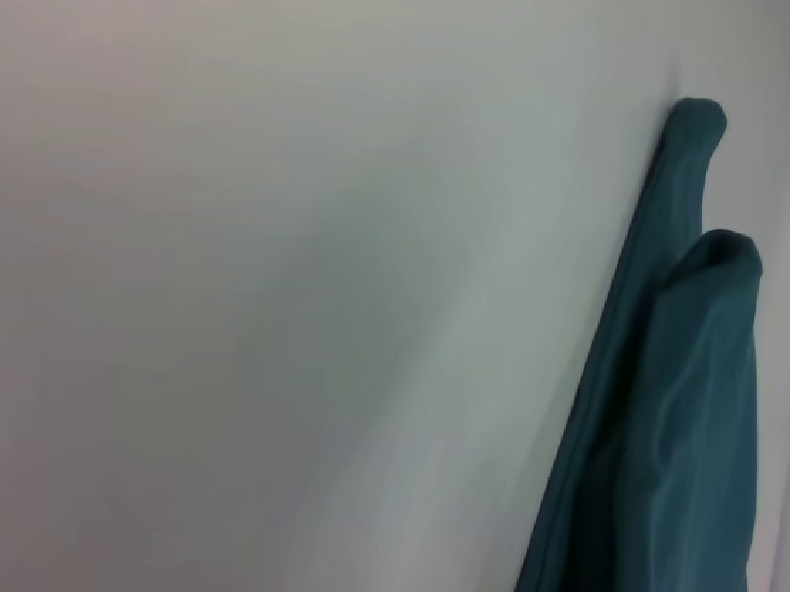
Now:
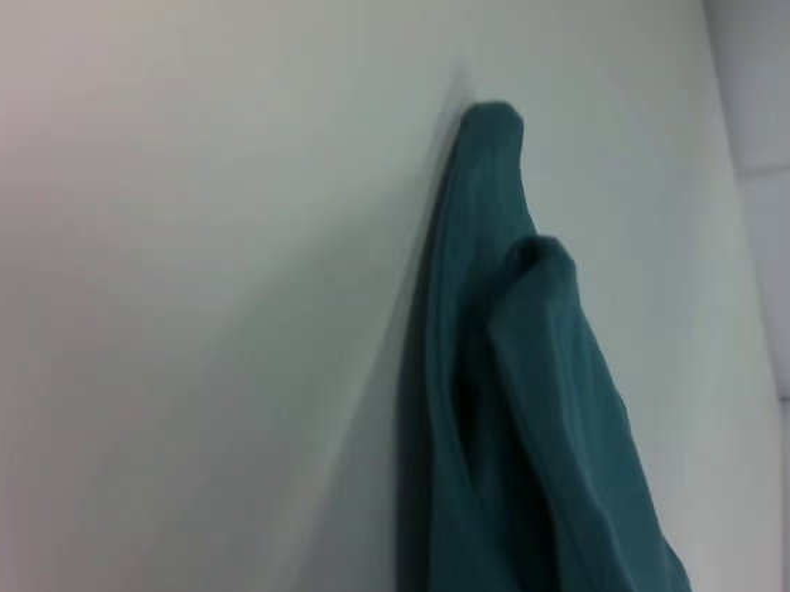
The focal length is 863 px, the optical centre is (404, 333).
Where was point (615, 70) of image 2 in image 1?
[757, 44]
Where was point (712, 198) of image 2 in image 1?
[788, 207]
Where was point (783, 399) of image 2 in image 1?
out of view
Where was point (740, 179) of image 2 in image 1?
out of view
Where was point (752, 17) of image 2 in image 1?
out of view
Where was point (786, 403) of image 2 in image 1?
out of view
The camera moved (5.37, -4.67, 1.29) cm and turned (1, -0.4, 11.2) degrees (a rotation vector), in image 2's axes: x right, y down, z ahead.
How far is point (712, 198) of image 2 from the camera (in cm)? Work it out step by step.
In image 1: (788, 207)
Lens distortion: small
With the camera's turn undone = (788, 207) rotated by (-1, 0.4, -11.2) degrees = (764, 149)
Shift in x = 764 − 712 = 52 px
Pixels from centre = 764 − 404 = 360 px
Depth = (focal length × move right − pixels from centre × move ahead) ÷ shift = (863 × 5.37 − 360 × 1.29) ÷ 52 = (4634.31 − 464.4) ÷ 52 = 4169.91 ÷ 52 = 80.2 cm
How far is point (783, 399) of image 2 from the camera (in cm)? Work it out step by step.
In image 1: out of view, so can't triangulate
Depth by eye ≈ 119.3 cm
